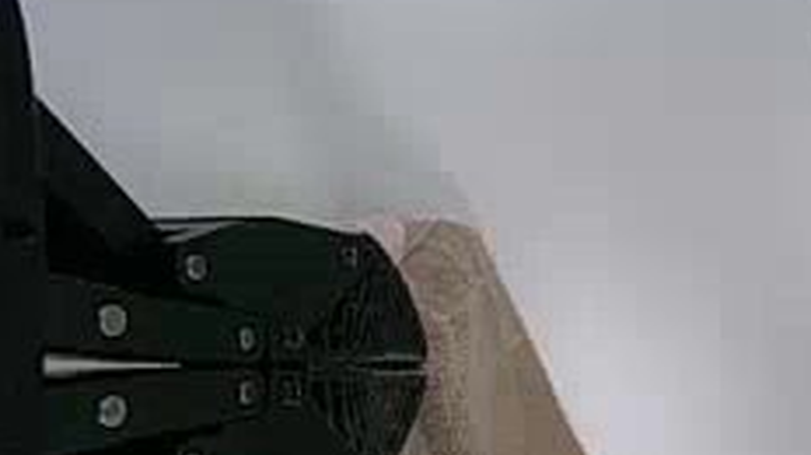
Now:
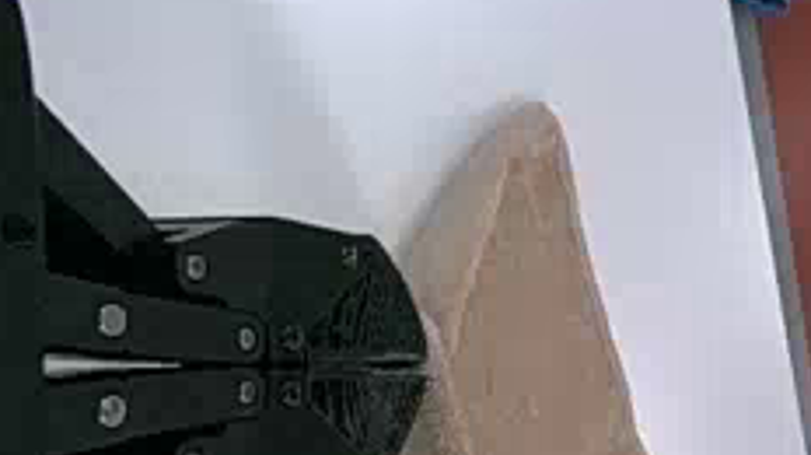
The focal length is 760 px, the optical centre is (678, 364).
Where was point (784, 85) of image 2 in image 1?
out of view
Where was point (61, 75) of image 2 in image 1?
out of view
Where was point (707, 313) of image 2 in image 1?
[765, 242]
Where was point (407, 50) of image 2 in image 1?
out of view
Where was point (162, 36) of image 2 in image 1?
out of view
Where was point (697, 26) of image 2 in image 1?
out of view
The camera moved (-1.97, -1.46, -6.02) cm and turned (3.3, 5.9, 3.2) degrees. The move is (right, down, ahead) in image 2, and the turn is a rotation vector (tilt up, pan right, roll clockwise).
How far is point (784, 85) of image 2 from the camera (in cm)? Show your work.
Match in image 1: out of view, so can't triangulate
Estimated depth ≈ 227.3 cm
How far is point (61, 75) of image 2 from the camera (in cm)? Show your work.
Match in image 1: out of view, so can't triangulate
Estimated depth ≈ 24.2 cm
